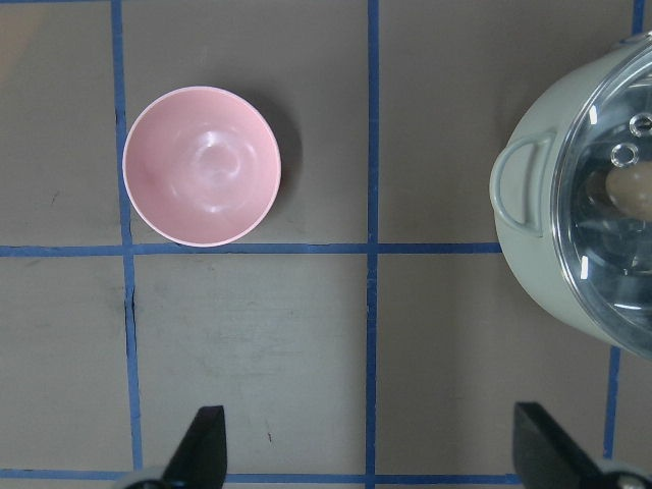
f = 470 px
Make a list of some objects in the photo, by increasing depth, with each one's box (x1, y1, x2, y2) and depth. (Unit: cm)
- white pot: [490, 35, 652, 357], 32.1 cm
- pink bowl: [122, 87, 281, 247], 44.3 cm

